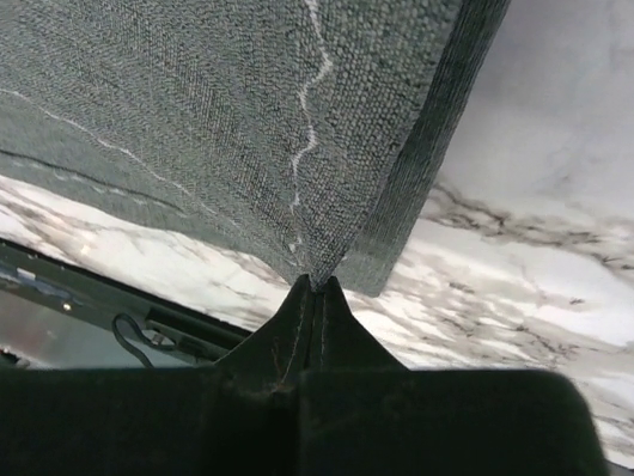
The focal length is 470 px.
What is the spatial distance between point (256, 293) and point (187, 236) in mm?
57

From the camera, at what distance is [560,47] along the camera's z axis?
0.100 m

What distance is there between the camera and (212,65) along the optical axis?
0.444ft

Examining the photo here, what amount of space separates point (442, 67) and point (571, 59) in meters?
0.029

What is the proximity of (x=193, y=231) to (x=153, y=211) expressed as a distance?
21 mm

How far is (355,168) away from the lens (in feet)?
0.431

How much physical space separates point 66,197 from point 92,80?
4.24 inches

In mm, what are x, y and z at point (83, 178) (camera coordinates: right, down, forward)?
(-111, -28, 226)

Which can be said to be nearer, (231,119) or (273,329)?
(273,329)

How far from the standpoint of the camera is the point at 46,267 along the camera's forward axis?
37.2cm

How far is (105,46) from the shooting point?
0.483 ft

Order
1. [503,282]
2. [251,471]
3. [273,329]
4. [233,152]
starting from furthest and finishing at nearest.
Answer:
1. [503,282]
2. [233,152]
3. [273,329]
4. [251,471]

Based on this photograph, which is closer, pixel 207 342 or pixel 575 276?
pixel 575 276

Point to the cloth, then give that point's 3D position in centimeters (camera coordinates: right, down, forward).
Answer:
(191,77), at (-3.8, -4.9, 14.4)

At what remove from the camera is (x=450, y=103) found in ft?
0.398

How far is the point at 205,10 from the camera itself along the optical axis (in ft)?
0.397

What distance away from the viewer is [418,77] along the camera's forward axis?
0.343 feet

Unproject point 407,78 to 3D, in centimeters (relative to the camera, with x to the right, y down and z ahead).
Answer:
(2.1, -3.7, 10.5)
